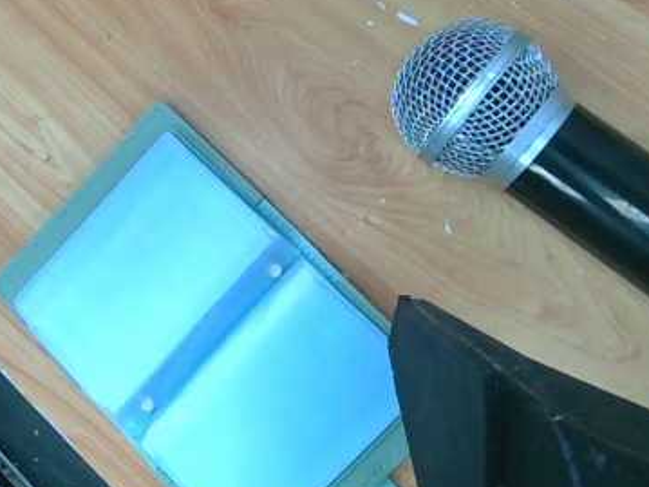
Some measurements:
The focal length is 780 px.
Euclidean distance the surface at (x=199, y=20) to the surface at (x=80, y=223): 3.7 inches
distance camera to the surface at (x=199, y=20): 11.9 inches
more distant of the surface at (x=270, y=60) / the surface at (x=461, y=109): The surface at (x=270, y=60)
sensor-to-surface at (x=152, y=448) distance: 11.4 inches
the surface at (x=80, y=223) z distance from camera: 11.6 inches
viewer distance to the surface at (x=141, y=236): 11.5 inches
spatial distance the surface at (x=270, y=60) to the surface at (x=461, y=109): 3.5 inches
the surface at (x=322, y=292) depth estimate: 11.2 inches
